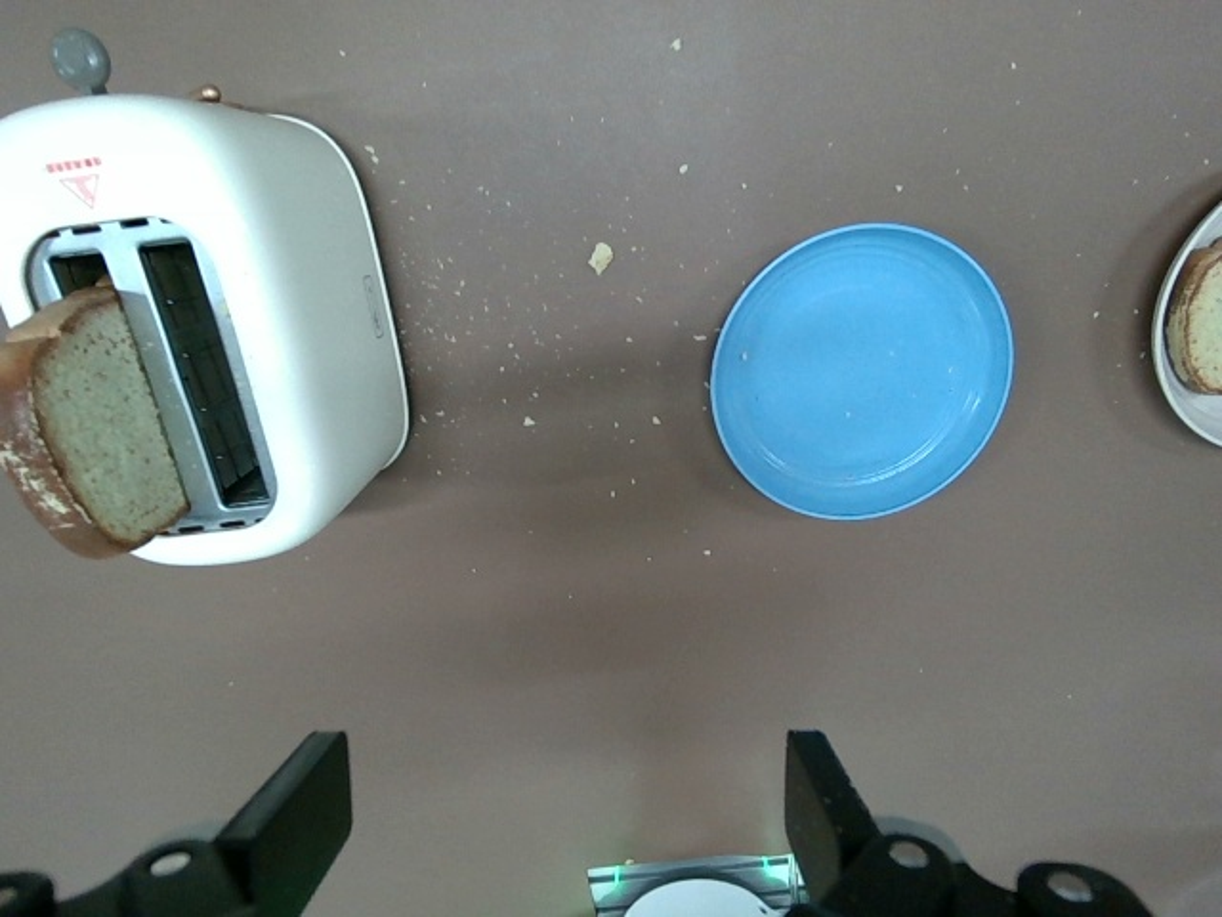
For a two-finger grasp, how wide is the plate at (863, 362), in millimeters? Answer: 198 mm
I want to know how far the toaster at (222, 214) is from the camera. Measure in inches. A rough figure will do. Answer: 13 in
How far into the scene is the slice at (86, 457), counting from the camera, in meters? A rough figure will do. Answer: 0.30 m
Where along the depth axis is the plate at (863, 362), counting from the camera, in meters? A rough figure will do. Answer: 0.50 m
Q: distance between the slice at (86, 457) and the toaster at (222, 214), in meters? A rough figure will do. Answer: 0.12 m
